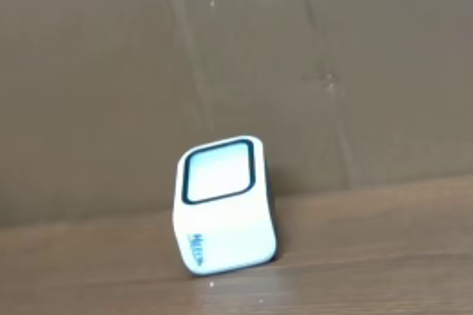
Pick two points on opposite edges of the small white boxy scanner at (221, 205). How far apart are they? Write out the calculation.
Actual size ≈ 8.7 cm
Endpoints: (175, 213), (268, 198)
Size in pixels = √((268 − 175)² + (213 − 198)²) = 94 px
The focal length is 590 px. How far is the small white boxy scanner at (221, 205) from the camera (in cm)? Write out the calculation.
Distance from the camera = focal length × actual size / size in pixels = 590 × 8.7 / 94 = 54.6 cm
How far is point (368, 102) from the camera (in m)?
0.606
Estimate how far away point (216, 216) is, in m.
0.531
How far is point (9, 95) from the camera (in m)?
0.742
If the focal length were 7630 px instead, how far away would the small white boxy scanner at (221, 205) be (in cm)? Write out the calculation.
Distance from the camera = focal length × actual size / size in pixels = 7630 × 8.7 / 94 = 706.2 cm
